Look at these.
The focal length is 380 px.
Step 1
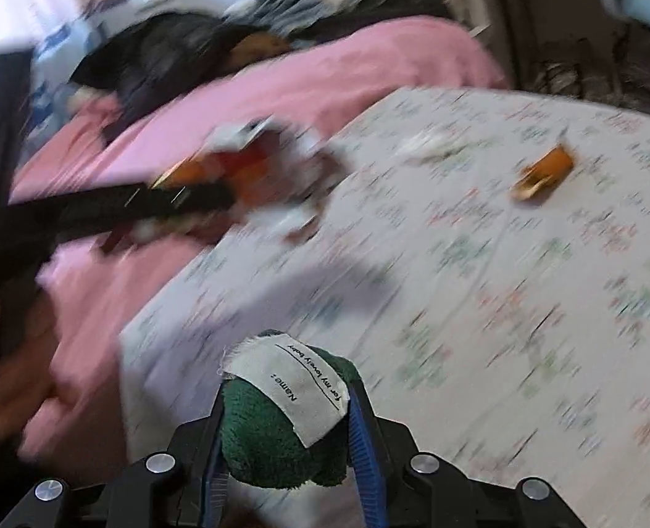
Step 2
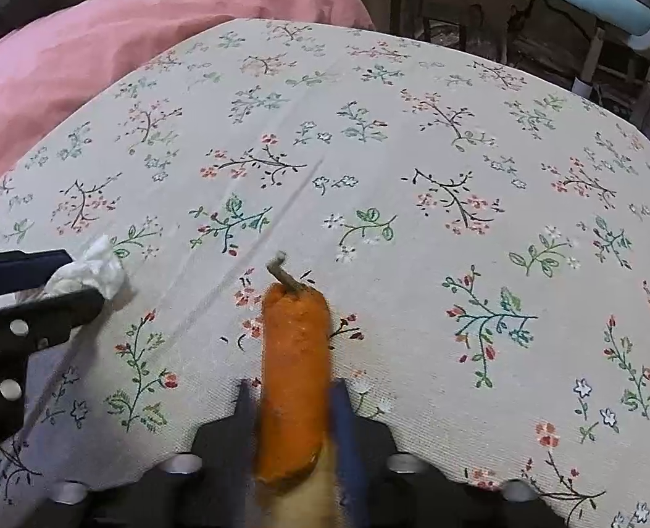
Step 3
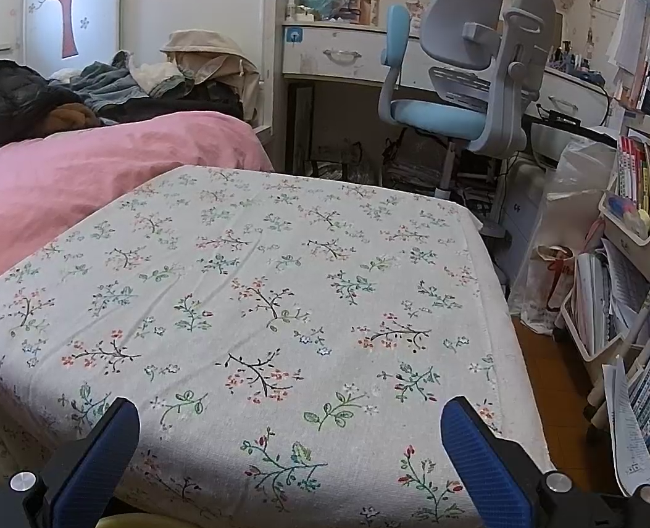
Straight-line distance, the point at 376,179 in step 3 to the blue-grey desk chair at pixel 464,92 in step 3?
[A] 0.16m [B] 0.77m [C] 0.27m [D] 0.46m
B
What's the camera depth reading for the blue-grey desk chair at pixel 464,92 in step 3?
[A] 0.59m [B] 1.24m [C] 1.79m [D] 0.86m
D
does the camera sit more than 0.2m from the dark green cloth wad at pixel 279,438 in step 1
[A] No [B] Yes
A
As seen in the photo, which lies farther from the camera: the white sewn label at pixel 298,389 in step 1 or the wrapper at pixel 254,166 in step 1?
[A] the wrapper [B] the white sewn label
A
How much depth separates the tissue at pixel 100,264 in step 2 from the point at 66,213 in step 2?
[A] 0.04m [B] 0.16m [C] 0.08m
A
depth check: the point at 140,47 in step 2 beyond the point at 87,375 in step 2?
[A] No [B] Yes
B
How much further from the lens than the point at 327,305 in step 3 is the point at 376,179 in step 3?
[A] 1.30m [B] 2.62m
A
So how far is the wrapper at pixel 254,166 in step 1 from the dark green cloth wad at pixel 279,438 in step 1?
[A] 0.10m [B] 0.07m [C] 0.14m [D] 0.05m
C
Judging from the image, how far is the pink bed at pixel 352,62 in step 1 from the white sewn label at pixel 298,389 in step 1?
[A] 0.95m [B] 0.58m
B
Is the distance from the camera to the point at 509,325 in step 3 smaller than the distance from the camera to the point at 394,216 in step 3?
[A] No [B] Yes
B
